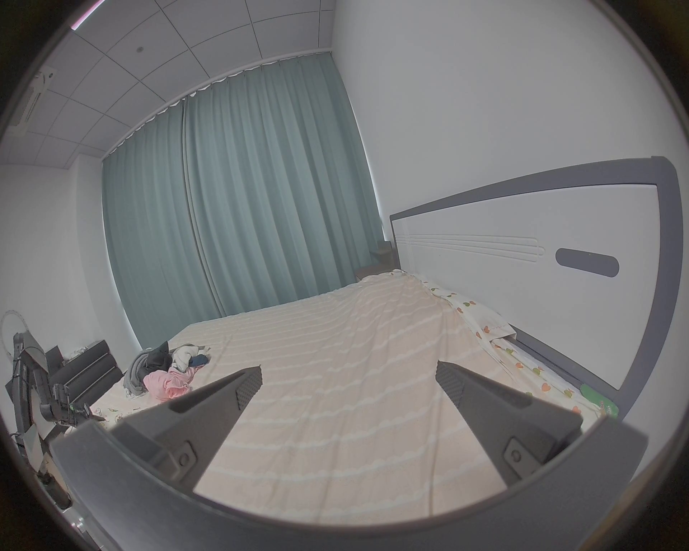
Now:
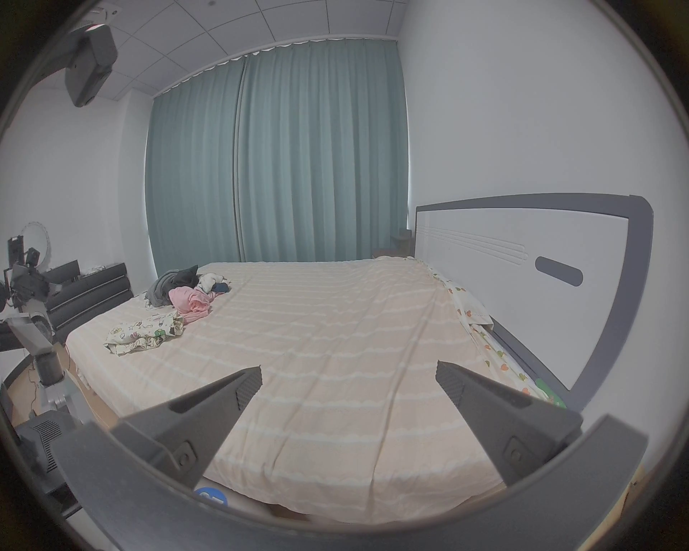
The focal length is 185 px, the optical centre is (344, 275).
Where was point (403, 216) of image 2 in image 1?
[377, 229]
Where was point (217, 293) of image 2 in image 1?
[196, 367]
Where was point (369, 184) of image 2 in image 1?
[334, 203]
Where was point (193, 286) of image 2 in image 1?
[167, 368]
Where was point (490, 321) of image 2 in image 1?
[511, 330]
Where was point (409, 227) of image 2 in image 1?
[387, 238]
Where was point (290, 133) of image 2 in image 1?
[241, 169]
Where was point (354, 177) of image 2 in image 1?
[317, 199]
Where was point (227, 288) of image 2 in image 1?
[206, 359]
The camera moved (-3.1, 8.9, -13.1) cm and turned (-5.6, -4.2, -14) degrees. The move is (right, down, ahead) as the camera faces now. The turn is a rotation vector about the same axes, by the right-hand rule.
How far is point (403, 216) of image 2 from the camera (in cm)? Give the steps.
Same point in image 1: (377, 229)
Lens distortion: small
Corrected for the turn = (377, 229) rotated by (5.6, 4.2, 14) degrees = (405, 220)
Disparity in y = 220 - 216 = 4 px, too small to triangulate
Depth ≈ 177.4 cm
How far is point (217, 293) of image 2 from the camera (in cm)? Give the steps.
Same point in image 1: (196, 367)
Lens distortion: too large to triangulate
Depth ≈ 89.8 cm
